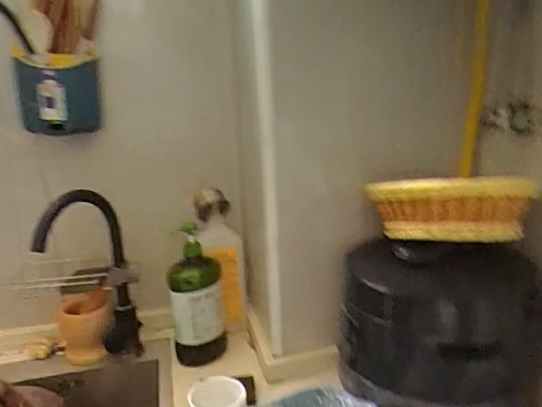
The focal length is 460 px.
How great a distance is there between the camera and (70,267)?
3.070ft

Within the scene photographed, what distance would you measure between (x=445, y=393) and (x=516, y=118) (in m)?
0.450

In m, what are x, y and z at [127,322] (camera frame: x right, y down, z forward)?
(-0.285, 0.237, 0.913)

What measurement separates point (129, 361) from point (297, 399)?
38.7 centimetres

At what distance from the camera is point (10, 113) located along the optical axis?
2.808ft

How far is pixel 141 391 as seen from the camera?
916mm

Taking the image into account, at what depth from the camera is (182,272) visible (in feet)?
2.880

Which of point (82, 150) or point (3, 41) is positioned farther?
point (82, 150)

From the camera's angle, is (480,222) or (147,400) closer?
(480,222)

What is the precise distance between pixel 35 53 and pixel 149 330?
0.608 m

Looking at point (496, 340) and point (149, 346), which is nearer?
point (496, 340)

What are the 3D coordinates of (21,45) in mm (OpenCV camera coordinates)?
(-428, -271, 784)

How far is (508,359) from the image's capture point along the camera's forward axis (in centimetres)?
60.1

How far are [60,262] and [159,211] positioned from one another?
35.2 centimetres

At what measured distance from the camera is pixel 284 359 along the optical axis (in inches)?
33.57

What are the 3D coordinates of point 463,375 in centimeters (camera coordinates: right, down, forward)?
(25.7, 23.0, 61.2)

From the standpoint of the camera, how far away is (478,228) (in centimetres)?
63.6

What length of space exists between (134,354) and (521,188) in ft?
2.455

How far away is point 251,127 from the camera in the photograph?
1.099 m

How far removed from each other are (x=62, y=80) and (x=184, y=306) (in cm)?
46.9

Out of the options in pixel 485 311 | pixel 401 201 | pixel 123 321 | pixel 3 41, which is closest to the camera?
pixel 485 311

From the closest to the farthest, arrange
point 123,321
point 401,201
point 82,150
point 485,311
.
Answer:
point 485,311 → point 401,201 → point 123,321 → point 82,150

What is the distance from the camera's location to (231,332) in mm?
1022
